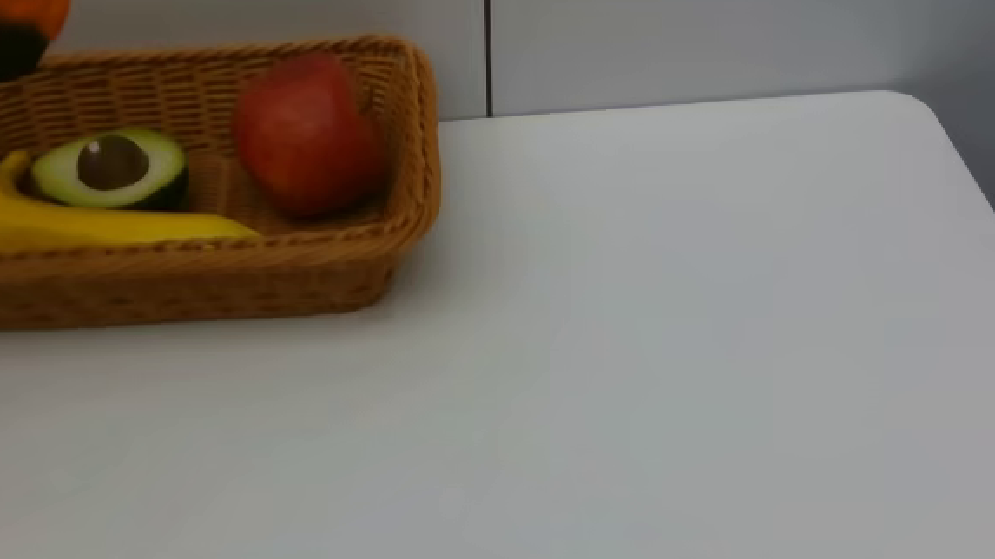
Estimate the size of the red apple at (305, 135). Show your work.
Actual span ≈ 7.8 cm
Edges: (272, 69), (341, 207)
Span in pixels = √((341 - 272)² + (207 - 69)²) = 154 px
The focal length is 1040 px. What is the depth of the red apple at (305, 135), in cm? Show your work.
Distance = focal length × actual span / span in pixels = 1040 × 7.8 / 154 = 52.7 cm
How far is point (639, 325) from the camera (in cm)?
52.8
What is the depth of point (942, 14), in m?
0.626
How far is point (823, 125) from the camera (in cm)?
64.1
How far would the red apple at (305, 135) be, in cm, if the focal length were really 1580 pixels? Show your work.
Distance = focal length × actual span / span in pixels = 1580 × 7.8 / 154 = 80.0 cm
